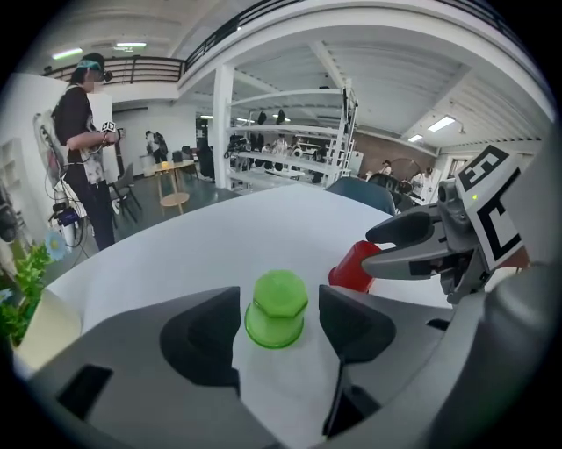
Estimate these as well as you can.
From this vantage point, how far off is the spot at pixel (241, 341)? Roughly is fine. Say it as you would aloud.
twelve centimetres

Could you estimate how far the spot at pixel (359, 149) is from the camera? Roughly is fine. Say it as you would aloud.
five hundred eight centimetres

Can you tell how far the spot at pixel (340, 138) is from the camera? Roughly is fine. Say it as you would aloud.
one hundred nineteen centimetres

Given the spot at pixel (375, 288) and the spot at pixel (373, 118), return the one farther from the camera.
the spot at pixel (373, 118)

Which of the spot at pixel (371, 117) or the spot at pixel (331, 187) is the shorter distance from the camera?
the spot at pixel (331, 187)

